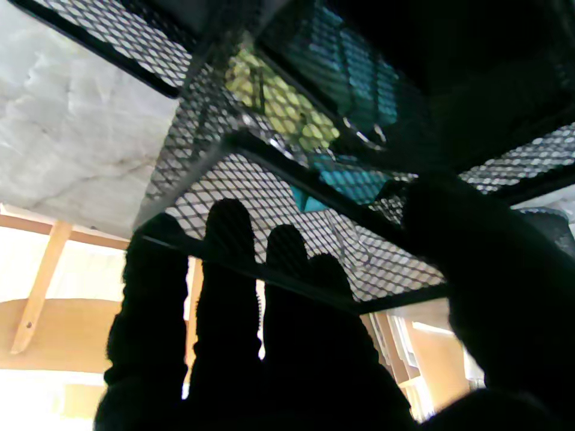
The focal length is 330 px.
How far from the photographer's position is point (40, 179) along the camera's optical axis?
24.2 cm

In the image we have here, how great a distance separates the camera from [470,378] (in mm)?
542

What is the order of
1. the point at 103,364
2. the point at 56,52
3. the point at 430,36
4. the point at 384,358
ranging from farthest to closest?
1. the point at 384,358
2. the point at 103,364
3. the point at 56,52
4. the point at 430,36

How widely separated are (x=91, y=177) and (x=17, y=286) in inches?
4.02

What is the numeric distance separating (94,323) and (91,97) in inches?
6.77

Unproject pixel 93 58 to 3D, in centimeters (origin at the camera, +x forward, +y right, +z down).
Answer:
(15.5, -8.9, -7.2)

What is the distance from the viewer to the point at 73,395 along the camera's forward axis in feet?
0.732

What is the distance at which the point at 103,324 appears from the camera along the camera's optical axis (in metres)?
0.259

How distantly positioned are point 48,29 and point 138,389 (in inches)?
5.97

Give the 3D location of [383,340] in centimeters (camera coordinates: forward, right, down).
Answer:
(45.1, 13.5, 17.6)

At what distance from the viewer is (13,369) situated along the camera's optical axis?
216 millimetres

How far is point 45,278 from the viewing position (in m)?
0.263

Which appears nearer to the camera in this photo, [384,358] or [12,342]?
[12,342]

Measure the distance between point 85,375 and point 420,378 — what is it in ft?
1.366

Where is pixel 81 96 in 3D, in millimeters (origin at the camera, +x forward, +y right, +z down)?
(174, -105, -62)

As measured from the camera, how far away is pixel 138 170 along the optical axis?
8.85 inches

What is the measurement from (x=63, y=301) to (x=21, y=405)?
0.072 m

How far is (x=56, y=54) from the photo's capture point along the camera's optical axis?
155 millimetres

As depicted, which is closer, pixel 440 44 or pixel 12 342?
pixel 440 44

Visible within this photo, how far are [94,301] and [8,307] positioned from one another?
0.173 ft

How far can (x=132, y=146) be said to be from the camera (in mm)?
205

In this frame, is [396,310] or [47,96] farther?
[396,310]

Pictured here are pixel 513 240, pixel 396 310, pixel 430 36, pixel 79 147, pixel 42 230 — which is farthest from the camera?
pixel 396 310
